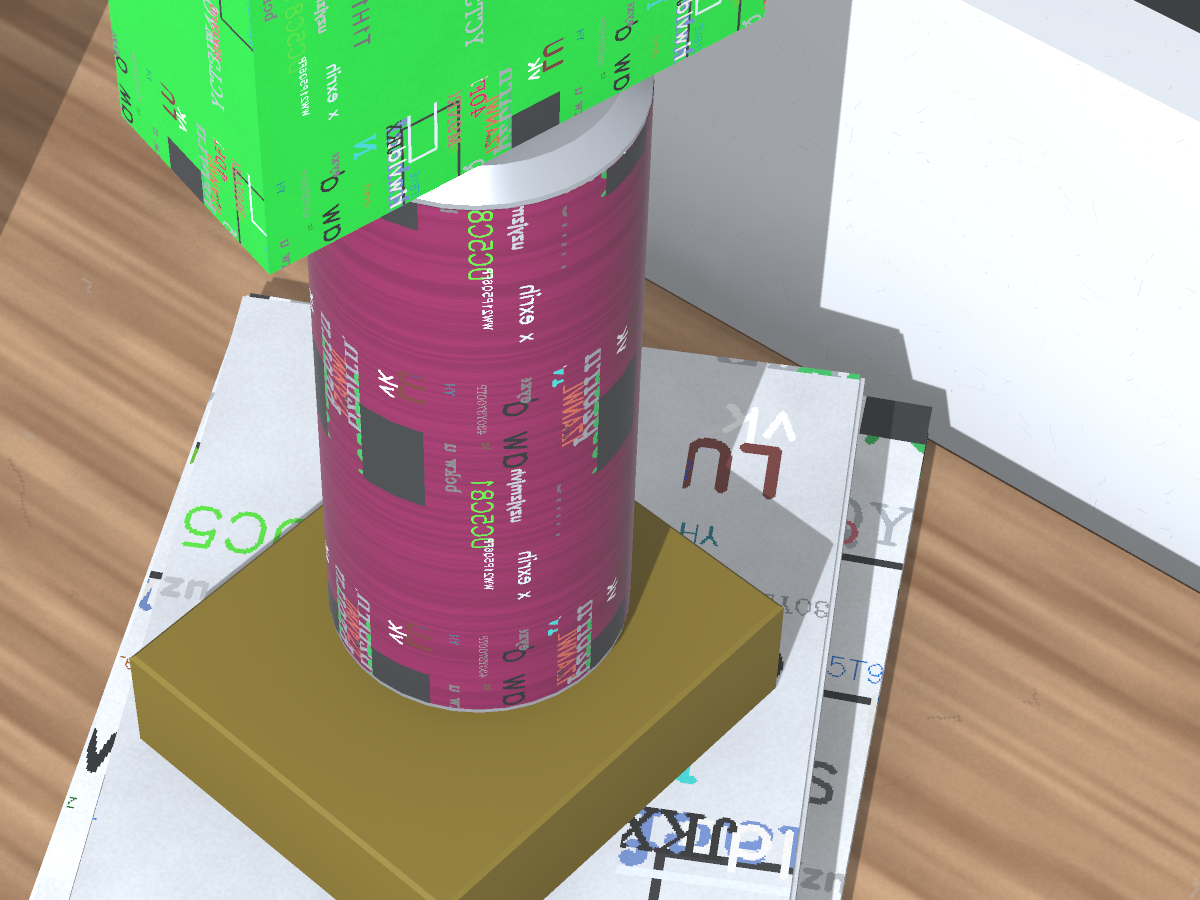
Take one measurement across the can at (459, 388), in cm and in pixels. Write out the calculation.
Actual span ≈ 5.2 cm
Edge pixels: (315, 382), (638, 397)
Span in the image = √((638 - 315)² + (397 - 382)²) = 323 px
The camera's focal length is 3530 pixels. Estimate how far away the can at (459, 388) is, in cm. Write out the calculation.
Distance from the camera = focal length · actual span / span in the image = 3530 · 5.2 / 323 = 56.8 cm
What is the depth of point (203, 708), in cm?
60.9
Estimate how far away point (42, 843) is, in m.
0.66
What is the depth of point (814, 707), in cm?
64.4
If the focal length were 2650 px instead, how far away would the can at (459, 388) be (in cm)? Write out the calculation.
Distance from the camera = focal length · actual span / span in the image = 2650 · 5.2 / 323 = 42.7 cm
